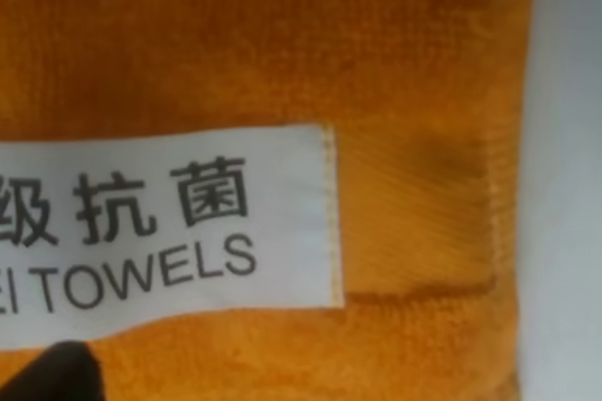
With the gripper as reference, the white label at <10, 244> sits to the left.
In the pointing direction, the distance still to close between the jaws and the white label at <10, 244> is 0.7 in.
